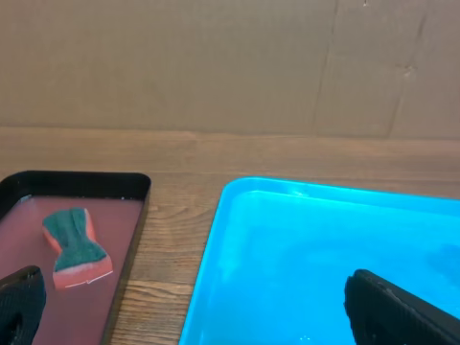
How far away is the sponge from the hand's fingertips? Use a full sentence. The straight-line distance between the gripper tips and the sponge is 21.6 centimetres.
